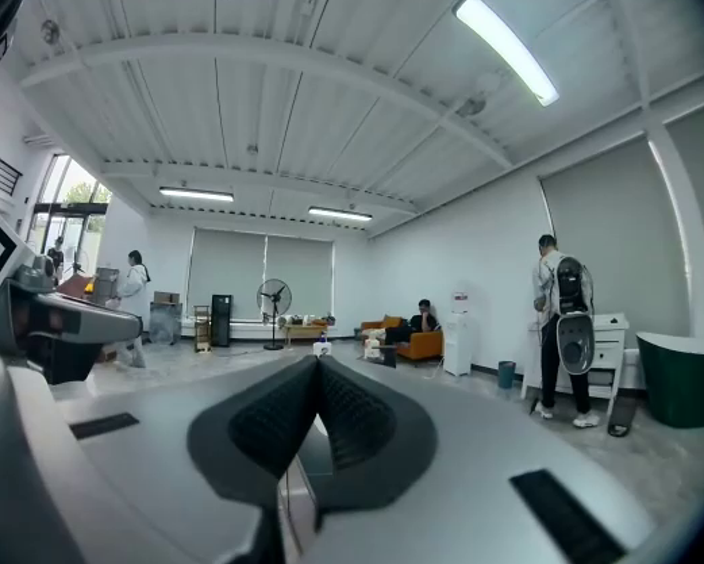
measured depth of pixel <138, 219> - 9.7 feet.
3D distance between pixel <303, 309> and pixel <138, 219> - 14.6 feet.
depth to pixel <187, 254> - 11.6 feet.
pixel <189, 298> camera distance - 11.8 feet.
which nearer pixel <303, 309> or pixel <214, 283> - Pixel <214, 283>.
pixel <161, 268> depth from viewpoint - 10.7 feet.
